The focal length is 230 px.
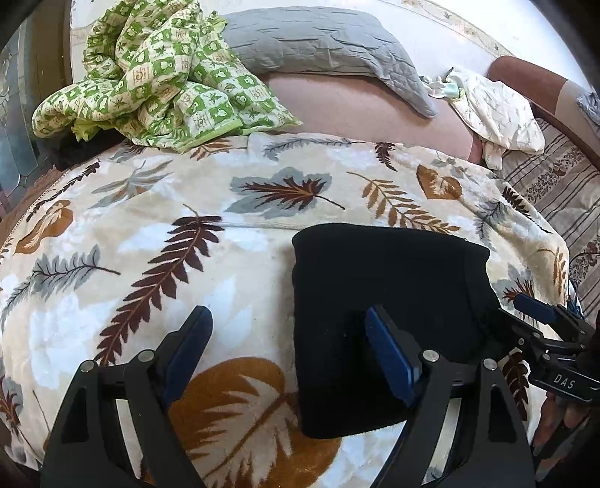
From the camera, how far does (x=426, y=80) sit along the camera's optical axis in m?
0.461

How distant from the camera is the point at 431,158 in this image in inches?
18.00

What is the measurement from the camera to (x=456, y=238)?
0.173 meters

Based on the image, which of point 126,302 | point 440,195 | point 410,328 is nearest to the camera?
point 410,328

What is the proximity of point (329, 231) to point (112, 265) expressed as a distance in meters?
0.217

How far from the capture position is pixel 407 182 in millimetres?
367

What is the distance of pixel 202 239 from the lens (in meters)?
0.230

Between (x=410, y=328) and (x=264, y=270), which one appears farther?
(x=264, y=270)

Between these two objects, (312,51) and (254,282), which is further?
(312,51)

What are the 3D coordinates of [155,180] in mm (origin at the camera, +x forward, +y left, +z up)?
(303, 203, 99)

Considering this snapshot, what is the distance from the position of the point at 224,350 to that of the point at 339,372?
85 millimetres

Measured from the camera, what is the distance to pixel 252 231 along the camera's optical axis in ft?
0.797

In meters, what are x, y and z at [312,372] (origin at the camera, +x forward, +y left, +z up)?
(0.116, -0.014, -0.072)

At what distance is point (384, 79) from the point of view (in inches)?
16.26

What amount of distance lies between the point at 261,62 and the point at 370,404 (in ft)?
1.996

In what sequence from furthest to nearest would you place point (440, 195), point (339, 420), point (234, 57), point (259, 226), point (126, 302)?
point (234, 57) → point (440, 195) → point (259, 226) → point (126, 302) → point (339, 420)

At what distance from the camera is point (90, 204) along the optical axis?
25.9cm

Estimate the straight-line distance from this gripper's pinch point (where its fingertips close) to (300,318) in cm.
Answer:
1.8

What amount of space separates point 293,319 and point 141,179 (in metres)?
0.319

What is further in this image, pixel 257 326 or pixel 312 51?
pixel 312 51

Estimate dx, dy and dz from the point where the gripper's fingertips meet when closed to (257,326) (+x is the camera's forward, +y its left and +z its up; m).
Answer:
(0.041, 0.024, -0.028)

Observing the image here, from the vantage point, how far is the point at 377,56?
36.9cm

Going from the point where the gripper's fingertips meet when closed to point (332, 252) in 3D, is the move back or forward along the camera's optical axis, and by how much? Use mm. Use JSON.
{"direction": "forward", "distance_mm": 39}

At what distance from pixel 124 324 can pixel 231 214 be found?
167 mm

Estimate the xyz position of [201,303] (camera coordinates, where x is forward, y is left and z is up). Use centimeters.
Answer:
(18.0, 7.2, -4.9)

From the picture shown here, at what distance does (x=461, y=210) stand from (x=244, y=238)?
37.3 cm

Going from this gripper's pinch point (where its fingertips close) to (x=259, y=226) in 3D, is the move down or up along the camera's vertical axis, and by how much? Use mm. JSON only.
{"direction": "up", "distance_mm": 55}
